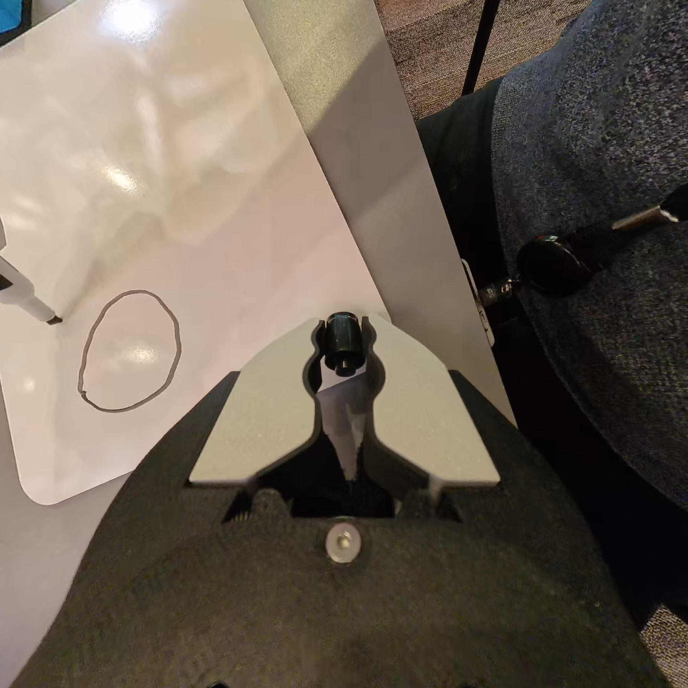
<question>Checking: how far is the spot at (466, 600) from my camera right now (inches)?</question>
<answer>1.7 in</answer>
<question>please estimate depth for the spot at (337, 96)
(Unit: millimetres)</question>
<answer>166 mm</answer>
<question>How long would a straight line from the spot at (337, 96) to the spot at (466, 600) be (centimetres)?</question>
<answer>21.9 cm</answer>
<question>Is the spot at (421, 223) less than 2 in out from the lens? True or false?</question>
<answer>false</answer>
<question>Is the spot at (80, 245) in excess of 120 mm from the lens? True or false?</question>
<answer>true</answer>
